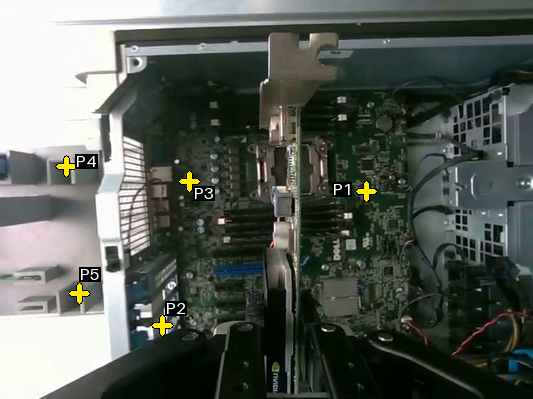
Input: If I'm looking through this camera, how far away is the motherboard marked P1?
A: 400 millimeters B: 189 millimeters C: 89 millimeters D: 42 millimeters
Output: A
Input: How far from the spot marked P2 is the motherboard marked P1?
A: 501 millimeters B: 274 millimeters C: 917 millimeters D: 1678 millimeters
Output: B
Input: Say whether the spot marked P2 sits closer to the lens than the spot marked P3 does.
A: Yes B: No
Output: A
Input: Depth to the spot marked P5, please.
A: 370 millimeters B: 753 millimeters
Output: A
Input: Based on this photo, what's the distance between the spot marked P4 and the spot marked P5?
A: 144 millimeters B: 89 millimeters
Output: A
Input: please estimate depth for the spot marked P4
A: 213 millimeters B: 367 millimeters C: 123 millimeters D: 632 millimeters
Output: B
